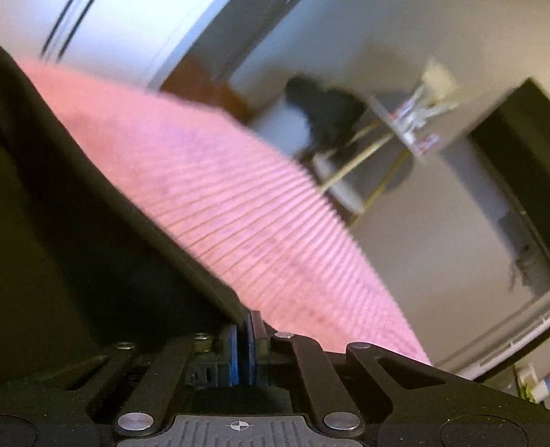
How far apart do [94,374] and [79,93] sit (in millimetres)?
369

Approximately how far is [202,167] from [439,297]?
5.496 feet

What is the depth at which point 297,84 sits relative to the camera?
5.755 ft

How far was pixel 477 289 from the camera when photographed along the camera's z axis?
1.599m

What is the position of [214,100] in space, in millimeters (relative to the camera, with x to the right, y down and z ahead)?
(-355, -755, 2038)

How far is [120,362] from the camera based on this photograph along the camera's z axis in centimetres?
8.0

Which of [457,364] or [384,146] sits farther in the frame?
[384,146]

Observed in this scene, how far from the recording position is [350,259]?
58.9 centimetres

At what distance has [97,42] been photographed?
958 mm

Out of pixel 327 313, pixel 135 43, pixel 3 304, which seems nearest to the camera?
pixel 3 304

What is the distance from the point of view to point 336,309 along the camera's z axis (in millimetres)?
439

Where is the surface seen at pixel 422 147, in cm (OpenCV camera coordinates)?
(68.3, -35.3, 149.8)

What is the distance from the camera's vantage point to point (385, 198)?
6.086 ft

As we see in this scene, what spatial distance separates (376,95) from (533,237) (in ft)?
3.778

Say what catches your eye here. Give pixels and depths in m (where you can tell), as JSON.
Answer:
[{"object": "pink ribbed bedspread", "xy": [237, 207], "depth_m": 0.418}, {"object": "dark screen", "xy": [540, 179]}]

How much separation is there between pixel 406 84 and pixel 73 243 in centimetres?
197.2

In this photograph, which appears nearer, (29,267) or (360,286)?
(29,267)

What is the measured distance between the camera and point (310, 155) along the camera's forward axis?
1.766 meters
